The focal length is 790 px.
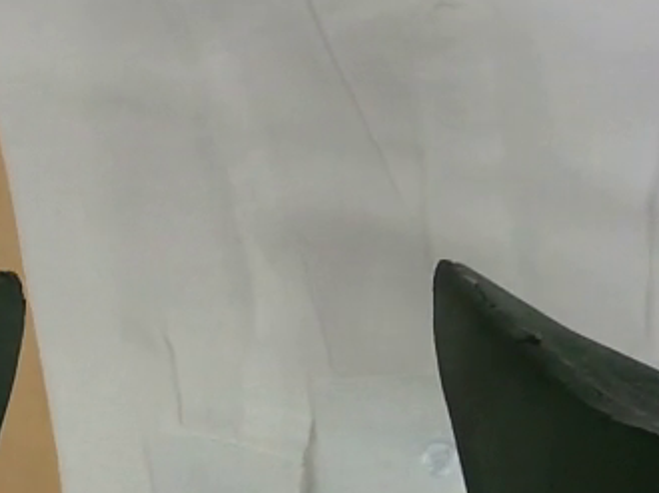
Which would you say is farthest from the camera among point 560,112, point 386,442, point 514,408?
point 386,442

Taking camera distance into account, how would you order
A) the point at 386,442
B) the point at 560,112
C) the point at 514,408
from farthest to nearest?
the point at 386,442
the point at 560,112
the point at 514,408

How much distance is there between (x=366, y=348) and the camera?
258 millimetres

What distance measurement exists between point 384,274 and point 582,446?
6.31 inches

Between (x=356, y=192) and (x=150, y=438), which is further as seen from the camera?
(x=150, y=438)

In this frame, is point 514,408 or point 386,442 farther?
point 386,442

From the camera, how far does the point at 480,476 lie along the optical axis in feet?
0.42

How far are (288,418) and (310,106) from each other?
107mm

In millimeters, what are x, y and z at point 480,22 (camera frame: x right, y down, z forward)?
(41, -61, 216)

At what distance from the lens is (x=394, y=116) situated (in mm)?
231

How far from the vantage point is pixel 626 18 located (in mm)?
208

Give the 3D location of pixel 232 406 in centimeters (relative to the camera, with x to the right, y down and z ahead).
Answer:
(-3.4, 5.5, 27.8)

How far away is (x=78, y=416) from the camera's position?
0.974 feet

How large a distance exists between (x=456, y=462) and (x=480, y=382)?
0.15 meters

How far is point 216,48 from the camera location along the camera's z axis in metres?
0.24

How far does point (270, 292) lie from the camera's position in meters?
0.26

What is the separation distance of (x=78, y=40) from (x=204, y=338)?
0.356ft

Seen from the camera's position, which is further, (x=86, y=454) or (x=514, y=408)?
(x=86, y=454)

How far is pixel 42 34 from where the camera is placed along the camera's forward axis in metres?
0.25

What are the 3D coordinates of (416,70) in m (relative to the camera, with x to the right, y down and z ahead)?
(0.024, -0.050, 0.224)

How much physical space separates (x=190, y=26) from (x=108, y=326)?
112mm

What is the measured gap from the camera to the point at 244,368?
0.27 metres

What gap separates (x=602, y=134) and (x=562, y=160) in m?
0.01
